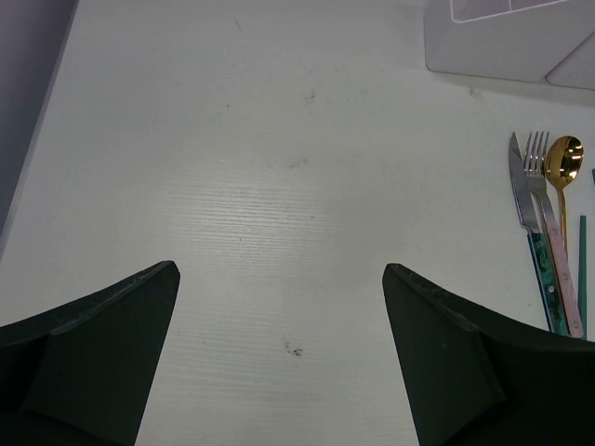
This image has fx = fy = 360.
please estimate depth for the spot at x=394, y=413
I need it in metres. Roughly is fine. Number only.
0.32
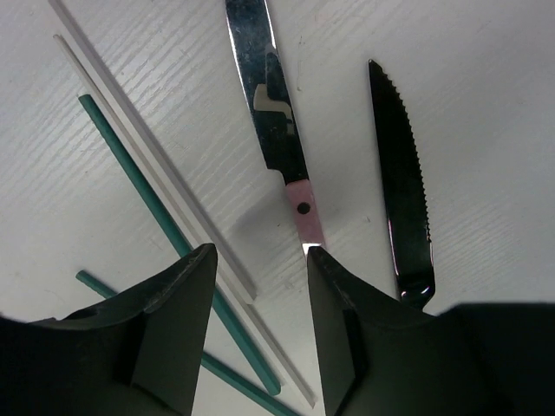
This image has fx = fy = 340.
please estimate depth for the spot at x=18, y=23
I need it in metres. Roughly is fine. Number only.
0.13
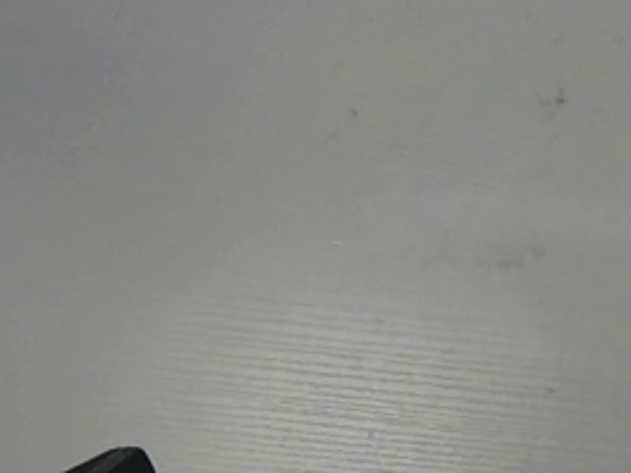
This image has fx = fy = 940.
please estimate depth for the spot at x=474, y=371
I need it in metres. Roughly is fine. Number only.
0.37
